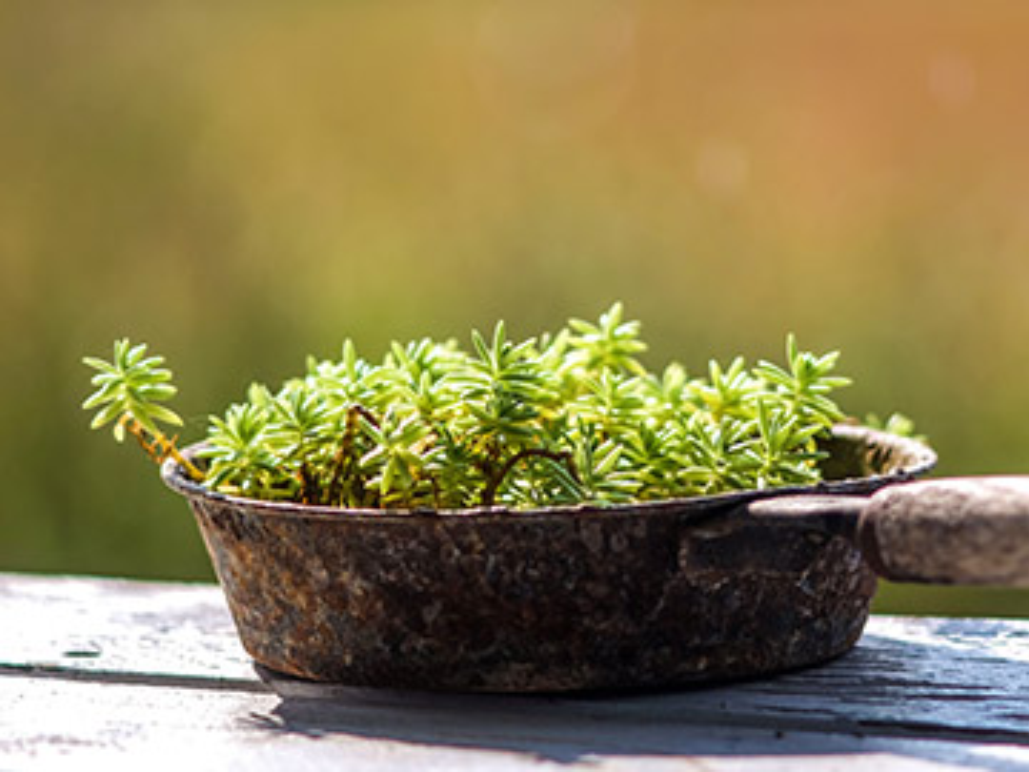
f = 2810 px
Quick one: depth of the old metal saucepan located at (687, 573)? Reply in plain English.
71.8 centimeters from the camera.
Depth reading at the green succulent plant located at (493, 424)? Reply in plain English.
Estimated at 73.4 centimeters.
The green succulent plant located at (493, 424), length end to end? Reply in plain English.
Looks like 21.9 centimeters.
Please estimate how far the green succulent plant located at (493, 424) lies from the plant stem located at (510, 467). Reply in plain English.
That's roughly 1.2 centimeters.
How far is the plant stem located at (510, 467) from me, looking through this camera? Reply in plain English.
About 73.4 centimeters from the camera.
